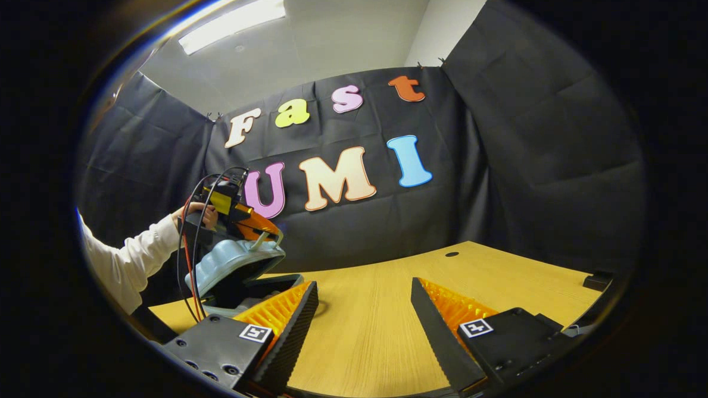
Prompt: How far is the tabletop @ (369, 316) from where the picture was taken (centimeters)? A rough figure will do. Leave out the unit.
Response: 32

Prompt: Can you tell how far the surface at (375, 127) is from the camera (centimeters)? A rough figure will do. Leave out the unit.
Response: 98

Prompt: Find the depth of the surface at (323, 213). (Unit: centimeters) A rough figure will do. Leave out the unit.
Response: 90

Prompt: The surface at (319, 227) — depth (centimeters)? A rough figure will do. Leave out the unit.
Response: 89

Prompt: How far back from the lens is the surface at (467, 128) (centimeters)? A rough figure will do. Leave out the unit.
Response: 88

Prompt: What depth does the camera see the surface at (384, 233) at (centimeters)? A rough figure will do. Leave out the unit.
Response: 84

Prompt: Give me the range from the camera to the surface at (525, 223). (Unit: centimeters) A rough figure will do. Leave out the unit.
Response: 60

